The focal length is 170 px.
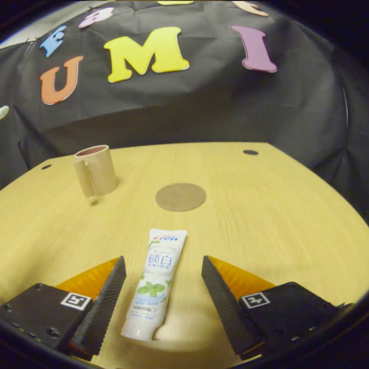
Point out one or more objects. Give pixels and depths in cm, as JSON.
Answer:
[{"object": "wooden desktop", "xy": [271, 216], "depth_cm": 24.2}]

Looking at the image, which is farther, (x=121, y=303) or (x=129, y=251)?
(x=129, y=251)

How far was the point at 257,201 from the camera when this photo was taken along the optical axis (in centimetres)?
28.1

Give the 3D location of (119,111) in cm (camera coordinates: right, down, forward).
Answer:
(-27.2, -36.6, 60.7)

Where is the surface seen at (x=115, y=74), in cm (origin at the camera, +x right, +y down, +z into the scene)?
(-28.2, -57.0, 52.8)

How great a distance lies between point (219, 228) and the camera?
0.753 feet

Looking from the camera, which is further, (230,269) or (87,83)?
(87,83)

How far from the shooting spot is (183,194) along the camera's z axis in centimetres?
31.5

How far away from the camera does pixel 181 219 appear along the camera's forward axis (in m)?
0.25

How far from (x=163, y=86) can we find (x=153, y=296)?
719 mm

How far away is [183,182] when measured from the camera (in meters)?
0.36

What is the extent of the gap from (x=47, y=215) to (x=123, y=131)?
0.53 meters

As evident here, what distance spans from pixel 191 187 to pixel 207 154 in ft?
0.77

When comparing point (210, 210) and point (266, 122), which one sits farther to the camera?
point (266, 122)

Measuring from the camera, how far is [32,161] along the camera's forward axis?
0.76m

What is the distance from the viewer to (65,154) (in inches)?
28.45

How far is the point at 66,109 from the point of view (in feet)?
1.97

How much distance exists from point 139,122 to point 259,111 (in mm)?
503
